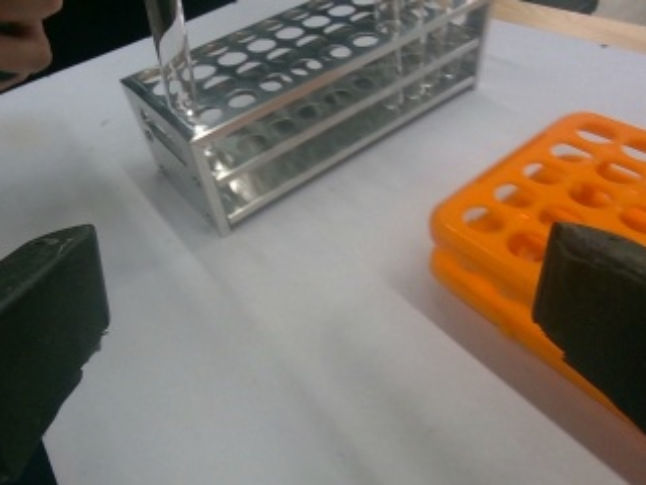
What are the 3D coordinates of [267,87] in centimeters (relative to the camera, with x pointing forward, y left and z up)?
(25.0, 3.2, 8.9)

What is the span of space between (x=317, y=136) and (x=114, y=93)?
9.88 inches

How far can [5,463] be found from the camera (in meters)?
0.058

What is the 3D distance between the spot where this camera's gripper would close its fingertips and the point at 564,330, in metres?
0.054

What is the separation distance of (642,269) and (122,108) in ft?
1.389

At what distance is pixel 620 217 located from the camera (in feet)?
0.642

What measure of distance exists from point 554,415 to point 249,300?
0.150m

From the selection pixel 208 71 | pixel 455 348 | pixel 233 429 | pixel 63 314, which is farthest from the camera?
pixel 208 71

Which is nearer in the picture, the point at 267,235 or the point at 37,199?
the point at 267,235

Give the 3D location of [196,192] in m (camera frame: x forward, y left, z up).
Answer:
(0.265, 0.078, 0.030)

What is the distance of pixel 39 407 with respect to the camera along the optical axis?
0.216ft

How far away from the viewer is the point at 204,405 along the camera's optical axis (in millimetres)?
200

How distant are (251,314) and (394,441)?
0.094m

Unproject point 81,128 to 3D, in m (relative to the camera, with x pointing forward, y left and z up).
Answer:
(0.379, 0.218, 0.103)

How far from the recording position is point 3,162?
1.161ft

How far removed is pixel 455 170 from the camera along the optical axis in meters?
0.299

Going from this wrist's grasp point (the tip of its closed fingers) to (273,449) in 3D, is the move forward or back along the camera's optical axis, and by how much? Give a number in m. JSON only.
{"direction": "forward", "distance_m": 0.072}

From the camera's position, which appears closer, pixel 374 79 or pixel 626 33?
pixel 374 79

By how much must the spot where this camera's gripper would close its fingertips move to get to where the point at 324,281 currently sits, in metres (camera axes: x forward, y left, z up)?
(0.131, 0.000, -0.015)

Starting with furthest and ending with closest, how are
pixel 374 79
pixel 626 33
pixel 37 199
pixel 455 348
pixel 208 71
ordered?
pixel 626 33
pixel 37 199
pixel 374 79
pixel 208 71
pixel 455 348

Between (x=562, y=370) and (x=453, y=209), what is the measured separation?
0.080 metres

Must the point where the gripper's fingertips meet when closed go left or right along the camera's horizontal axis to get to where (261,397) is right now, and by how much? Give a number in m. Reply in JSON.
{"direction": "left", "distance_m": 0.028}

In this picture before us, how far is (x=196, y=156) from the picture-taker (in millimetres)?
228

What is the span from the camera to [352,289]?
23.9 cm

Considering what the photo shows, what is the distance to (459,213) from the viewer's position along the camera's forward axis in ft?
0.668

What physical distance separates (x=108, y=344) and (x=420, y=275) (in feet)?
0.565

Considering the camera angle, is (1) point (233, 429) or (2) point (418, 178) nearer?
(1) point (233, 429)
